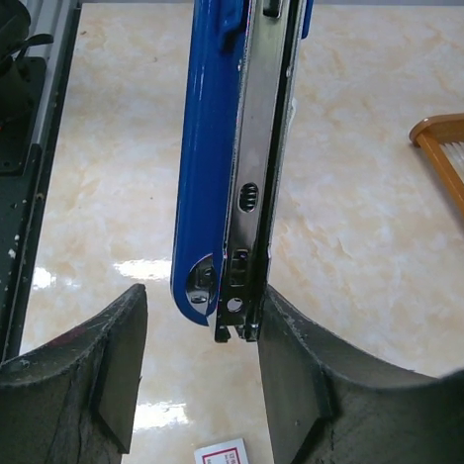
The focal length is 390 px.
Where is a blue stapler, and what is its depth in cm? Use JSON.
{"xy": [245, 40], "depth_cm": 10.5}
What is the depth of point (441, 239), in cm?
40.8
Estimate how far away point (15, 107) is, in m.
0.446
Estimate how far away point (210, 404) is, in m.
0.316
